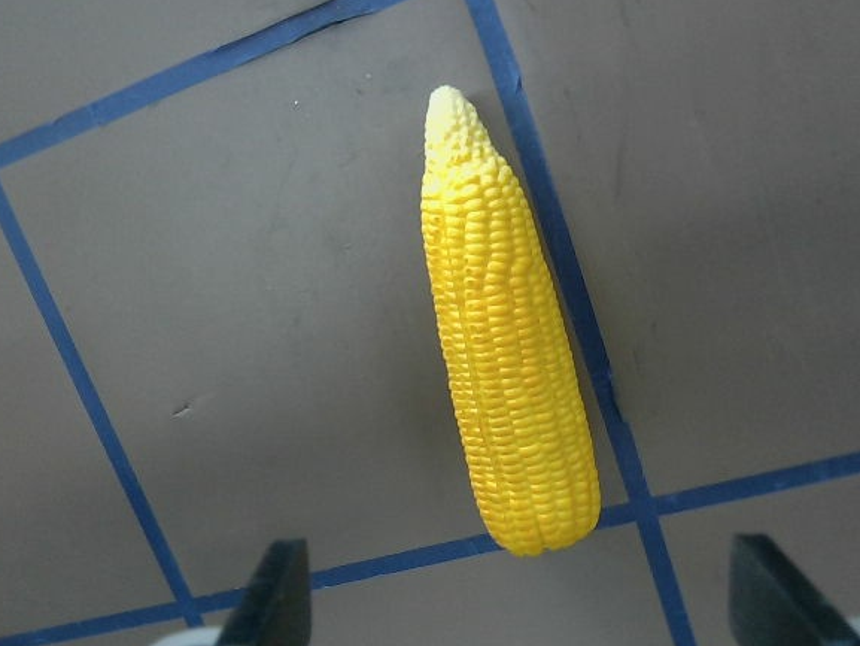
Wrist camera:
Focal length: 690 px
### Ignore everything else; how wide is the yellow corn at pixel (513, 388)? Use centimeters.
4.7 cm.

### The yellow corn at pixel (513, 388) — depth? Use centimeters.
25.4 cm.

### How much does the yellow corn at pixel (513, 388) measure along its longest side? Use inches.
7.1 in.

